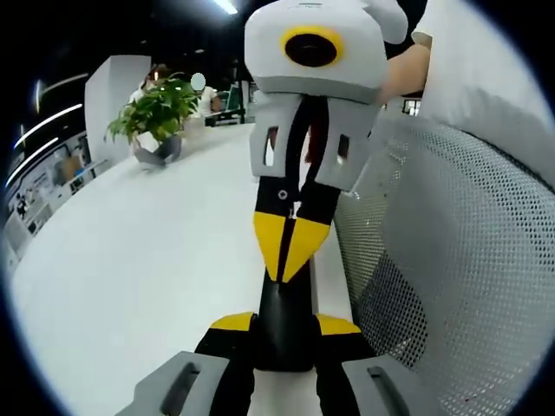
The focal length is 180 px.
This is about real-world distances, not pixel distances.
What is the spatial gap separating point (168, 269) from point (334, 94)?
20.7 centimetres

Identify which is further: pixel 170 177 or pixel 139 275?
pixel 170 177

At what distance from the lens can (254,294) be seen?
0.470ft

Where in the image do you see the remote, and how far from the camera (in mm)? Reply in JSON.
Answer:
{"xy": [284, 325], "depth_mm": 100}

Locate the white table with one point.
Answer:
(129, 261)

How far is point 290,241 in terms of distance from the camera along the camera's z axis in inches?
4.29

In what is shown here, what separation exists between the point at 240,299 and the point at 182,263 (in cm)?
7.8

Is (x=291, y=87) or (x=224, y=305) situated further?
(x=224, y=305)

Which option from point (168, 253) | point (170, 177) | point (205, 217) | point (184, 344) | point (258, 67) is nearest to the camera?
point (258, 67)

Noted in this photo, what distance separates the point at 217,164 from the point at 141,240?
0.946 ft

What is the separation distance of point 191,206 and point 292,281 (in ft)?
0.689

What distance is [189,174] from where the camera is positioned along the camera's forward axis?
0.372 m

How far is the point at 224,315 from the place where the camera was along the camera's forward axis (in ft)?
0.412

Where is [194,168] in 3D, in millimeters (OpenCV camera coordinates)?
(-232, -137, 407)

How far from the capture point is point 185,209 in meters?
0.250

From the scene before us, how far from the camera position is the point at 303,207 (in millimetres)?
105

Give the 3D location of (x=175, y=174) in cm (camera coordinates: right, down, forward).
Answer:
(-27.4, -11.9, 38.2)

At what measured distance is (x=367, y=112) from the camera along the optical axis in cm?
8.7

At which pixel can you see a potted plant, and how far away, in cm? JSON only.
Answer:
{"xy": [158, 116], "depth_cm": 40.6}

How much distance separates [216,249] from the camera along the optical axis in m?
0.185
